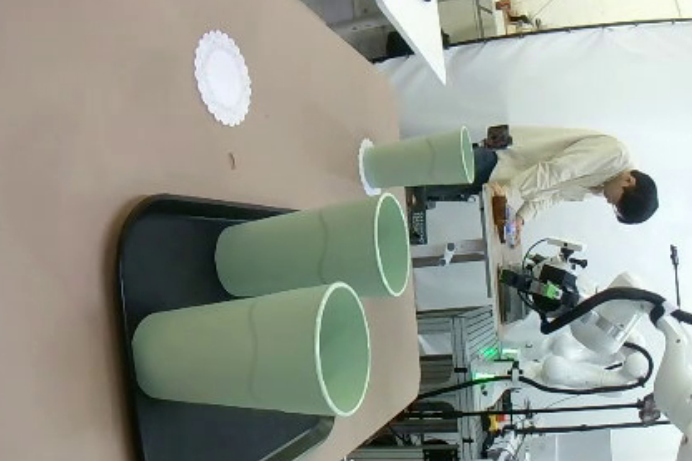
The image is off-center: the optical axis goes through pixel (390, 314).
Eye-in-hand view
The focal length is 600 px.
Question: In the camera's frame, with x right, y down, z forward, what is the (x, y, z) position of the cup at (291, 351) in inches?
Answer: (-2.4, 0.9, 13.9)

